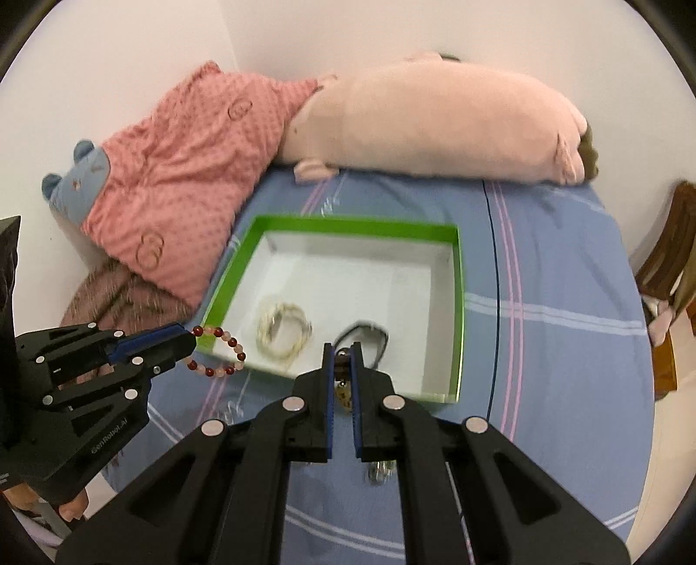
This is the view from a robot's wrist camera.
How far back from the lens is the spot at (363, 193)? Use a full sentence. Seen from the camera, the spot at (363, 193) lies at a depth of 464 mm.
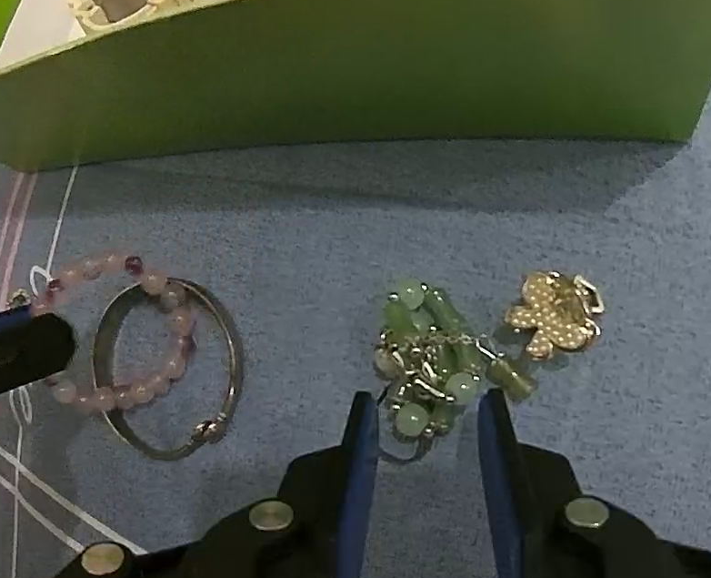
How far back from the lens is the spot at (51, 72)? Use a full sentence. Seen from the camera, the spot at (51, 72) lies at a depth of 133 mm.
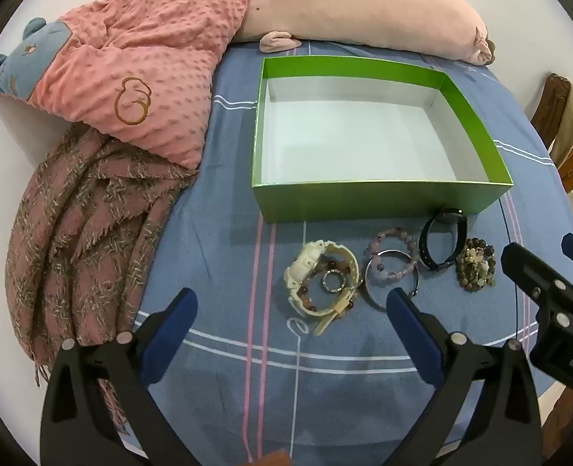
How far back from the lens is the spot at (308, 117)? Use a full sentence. Seen from the camera, the spot at (308, 117) lies at a depth of 283 mm.
